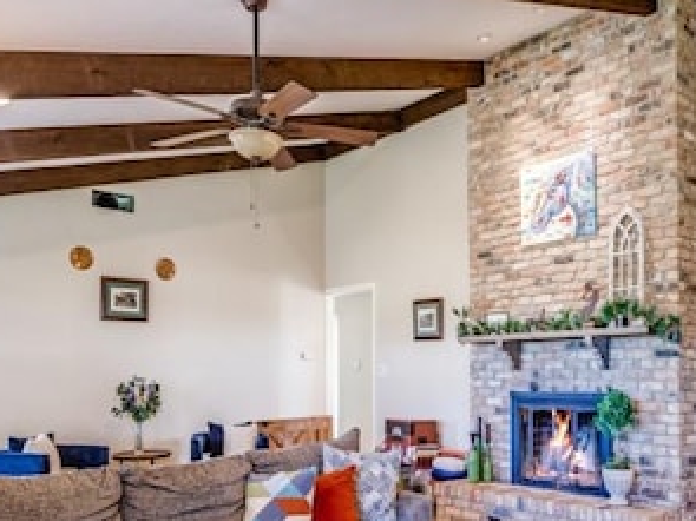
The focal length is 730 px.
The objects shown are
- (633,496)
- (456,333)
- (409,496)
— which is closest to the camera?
(409,496)

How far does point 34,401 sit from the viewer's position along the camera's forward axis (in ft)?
21.9

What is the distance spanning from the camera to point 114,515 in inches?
127

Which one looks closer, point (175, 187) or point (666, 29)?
point (666, 29)

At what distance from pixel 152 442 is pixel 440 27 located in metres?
4.63

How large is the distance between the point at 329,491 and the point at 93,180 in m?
4.40

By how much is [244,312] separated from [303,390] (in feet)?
3.63

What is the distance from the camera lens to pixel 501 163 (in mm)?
6002

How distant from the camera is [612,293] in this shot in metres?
4.87

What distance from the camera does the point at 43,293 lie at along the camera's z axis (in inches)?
270

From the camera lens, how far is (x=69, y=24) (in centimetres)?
422

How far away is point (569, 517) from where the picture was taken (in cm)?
454

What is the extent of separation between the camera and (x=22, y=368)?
263 inches

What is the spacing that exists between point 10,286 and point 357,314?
11.3 feet

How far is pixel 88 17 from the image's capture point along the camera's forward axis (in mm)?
4177

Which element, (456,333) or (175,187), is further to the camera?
(175,187)

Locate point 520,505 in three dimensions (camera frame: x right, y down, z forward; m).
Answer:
(1.24, 1.77, 4.94)

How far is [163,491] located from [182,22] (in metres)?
2.57

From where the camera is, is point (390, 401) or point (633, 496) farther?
point (390, 401)

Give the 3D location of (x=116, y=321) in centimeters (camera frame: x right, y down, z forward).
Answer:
(-211, 62, 717)

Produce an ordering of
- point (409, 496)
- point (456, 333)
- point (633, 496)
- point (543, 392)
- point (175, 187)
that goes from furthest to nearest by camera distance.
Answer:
point (175, 187)
point (456, 333)
point (543, 392)
point (633, 496)
point (409, 496)

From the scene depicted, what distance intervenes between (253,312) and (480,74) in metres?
3.43

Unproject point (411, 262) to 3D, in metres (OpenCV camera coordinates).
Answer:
(0.65, 0.05, 7.19)
